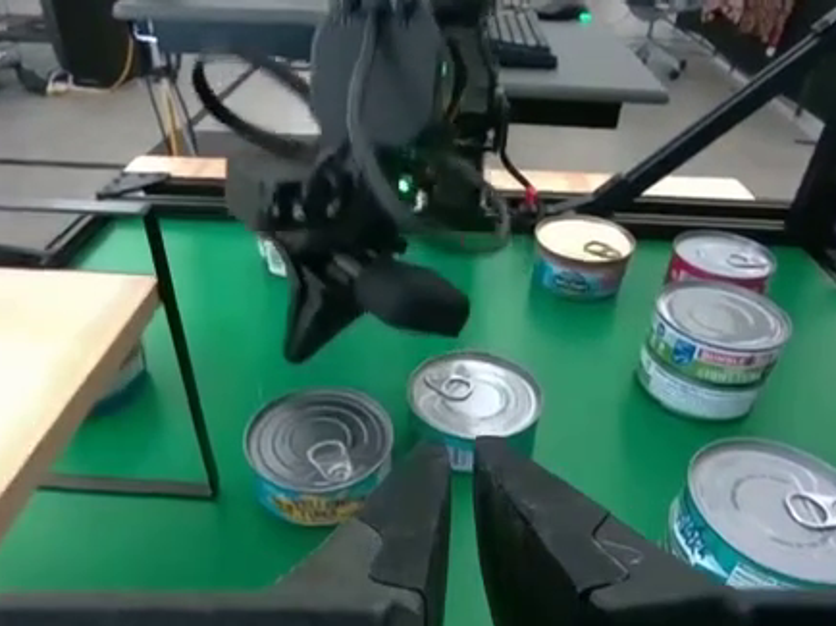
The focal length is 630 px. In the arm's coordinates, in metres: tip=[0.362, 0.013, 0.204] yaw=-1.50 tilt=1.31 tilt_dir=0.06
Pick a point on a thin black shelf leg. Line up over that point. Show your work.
Thin black shelf leg: at (185, 366)
Going straight down, the gripper lands: below the picture
Gap right in the picture ≈ -0.117 m
Gap up in the picture ≈ 0.172 m
Picture right, in the arm's axes = (cos(yaw), sin(yaw)) = (cos(-1.50), sin(-1.50)) = (0.071, -0.997)
Picture up, in the arm's axes = (-sin(yaw), cos(yaw)) = (0.997, 0.071)
Move = gap right × picture right + gap up × picture up = -0.117 × (0.071, -0.997) + 0.172 × (0.997, 0.071) = (0.163, 0.129) m
Target = tip + move = (0.362, 0.013) + (0.163, 0.129) = (0.525, 0.142) m
Length of the move = √(0.163² + 0.129²) = 0.208 m
Lined up before the move (within 0.02 m)? 0.208 ≥ 0.02, so no
